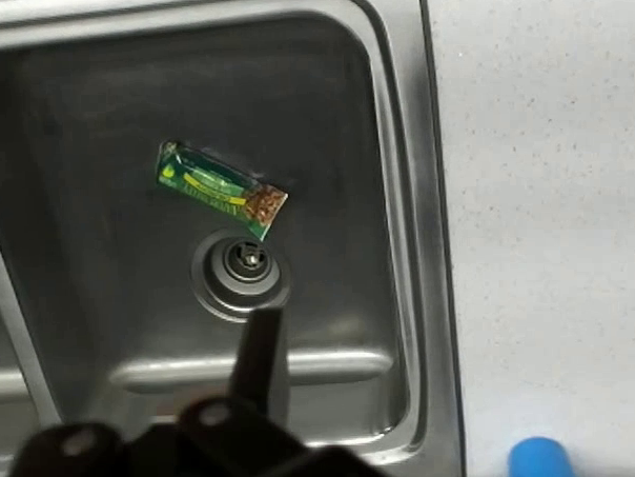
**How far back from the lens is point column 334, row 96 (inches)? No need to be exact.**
about 29 inches

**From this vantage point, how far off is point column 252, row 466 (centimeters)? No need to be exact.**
about 10 centimeters

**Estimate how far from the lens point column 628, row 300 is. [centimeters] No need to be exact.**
about 66 centimeters

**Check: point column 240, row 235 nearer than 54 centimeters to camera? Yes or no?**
no

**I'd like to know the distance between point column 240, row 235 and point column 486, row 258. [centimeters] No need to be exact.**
about 29 centimeters

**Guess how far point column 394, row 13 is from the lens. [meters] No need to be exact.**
about 0.58 meters

